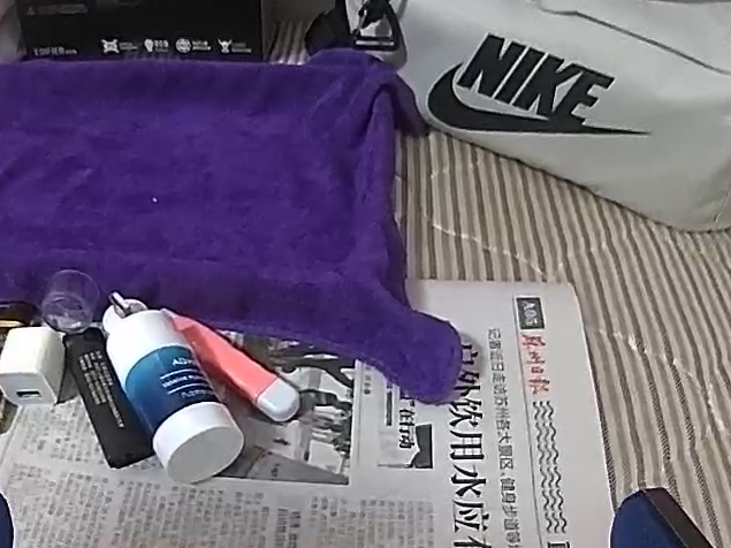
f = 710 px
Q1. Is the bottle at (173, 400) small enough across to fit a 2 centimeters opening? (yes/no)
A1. no

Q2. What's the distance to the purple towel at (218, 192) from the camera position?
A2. It's about 0.423 meters away.

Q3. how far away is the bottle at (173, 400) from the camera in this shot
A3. It's roughly 0.282 meters from the lens.

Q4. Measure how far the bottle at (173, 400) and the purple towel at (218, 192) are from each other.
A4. The distance is about 0.175 meters.

